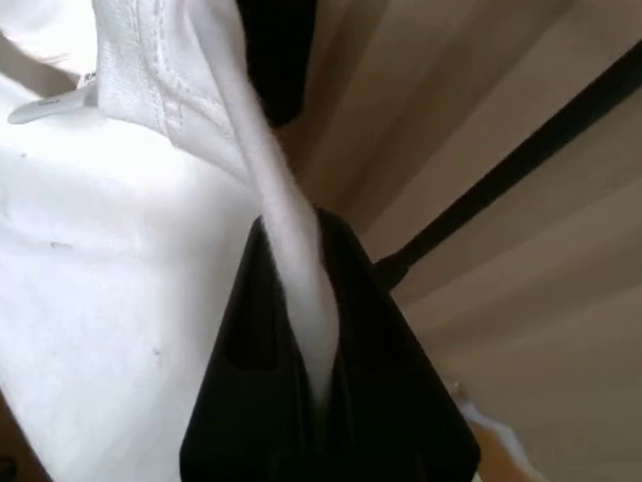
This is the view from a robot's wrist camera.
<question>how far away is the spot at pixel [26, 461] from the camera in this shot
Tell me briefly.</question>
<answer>Maybe 0.89 m.</answer>
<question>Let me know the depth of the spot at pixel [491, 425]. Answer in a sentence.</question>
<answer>The camera is 1.27 m from the spot at pixel [491, 425].</answer>
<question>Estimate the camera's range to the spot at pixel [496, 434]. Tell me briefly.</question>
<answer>Depth: 1.25 m.</answer>
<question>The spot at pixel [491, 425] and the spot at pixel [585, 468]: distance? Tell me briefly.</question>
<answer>0.21 m</answer>
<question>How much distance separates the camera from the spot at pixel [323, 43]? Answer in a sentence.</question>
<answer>I'd estimate 0.86 m.</answer>
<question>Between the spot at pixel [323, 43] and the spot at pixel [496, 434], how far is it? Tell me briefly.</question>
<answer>Just about 1.05 m.</answer>
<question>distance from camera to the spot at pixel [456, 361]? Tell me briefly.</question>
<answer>Looks like 1.33 m.</answer>
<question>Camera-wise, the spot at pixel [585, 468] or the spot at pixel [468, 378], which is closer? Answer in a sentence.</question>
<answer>The spot at pixel [585, 468] is closer to the camera.</answer>
